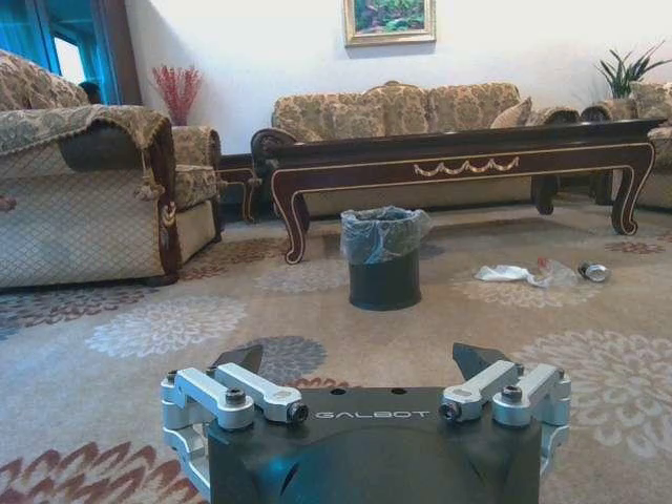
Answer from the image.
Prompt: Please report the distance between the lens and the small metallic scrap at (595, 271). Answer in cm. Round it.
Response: It's about 129 centimetres away.

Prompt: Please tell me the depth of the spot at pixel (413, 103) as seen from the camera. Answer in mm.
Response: It's roughly 3440 millimetres from the lens.

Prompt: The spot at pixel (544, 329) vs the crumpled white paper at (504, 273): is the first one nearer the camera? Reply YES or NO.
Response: YES.

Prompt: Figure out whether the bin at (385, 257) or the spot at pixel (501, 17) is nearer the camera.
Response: The bin at (385, 257) is in front.

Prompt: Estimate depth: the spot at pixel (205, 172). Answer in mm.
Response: 2014 millimetres or so.

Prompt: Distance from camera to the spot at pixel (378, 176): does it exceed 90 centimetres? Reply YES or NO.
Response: YES.

